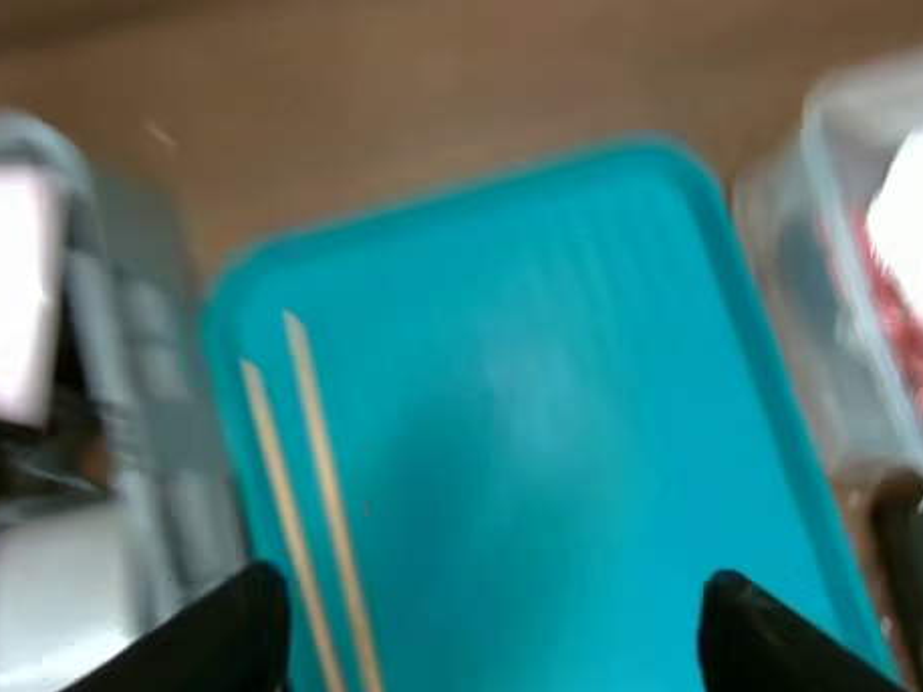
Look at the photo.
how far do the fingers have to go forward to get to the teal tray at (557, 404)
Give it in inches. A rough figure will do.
10 inches
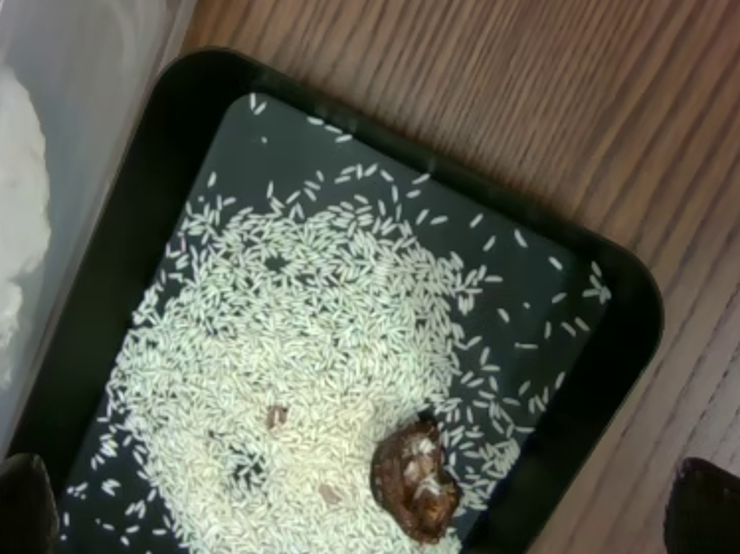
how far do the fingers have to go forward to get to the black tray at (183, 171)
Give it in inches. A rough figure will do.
7 inches
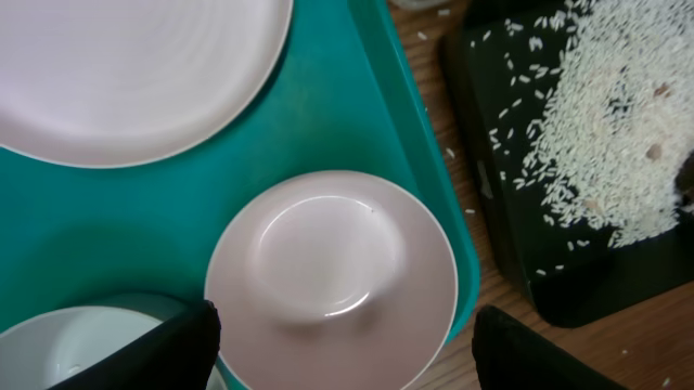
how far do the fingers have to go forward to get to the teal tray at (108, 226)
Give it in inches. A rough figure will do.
4 inches
